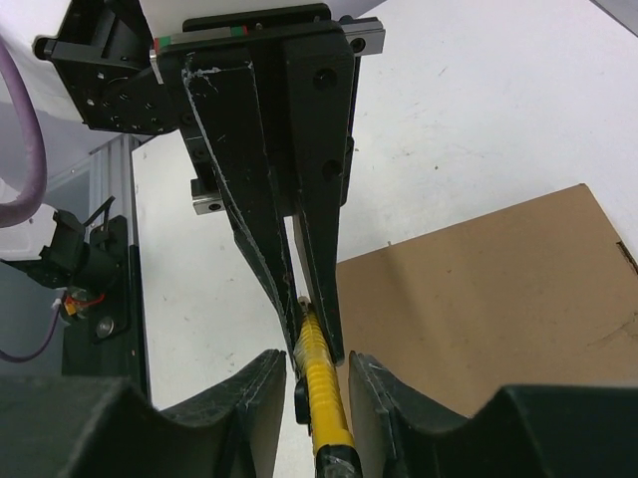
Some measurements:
How far does point x=456, y=349 sit from point x=41, y=277, in cm? Number only. 50.4
Which lies at a shorter distance from the camera: point x=172, y=339 or point x=468, y=397? point x=468, y=397
Which is closer to the camera if you compare point x=456, y=349 and point x=183, y=119? point x=183, y=119
How far away does point x=153, y=257 sit from the point where this was shot, in cm? Number only. 55.2
Depth estimate for point x=41, y=277, please. Measure in cm. Number only. 49.9
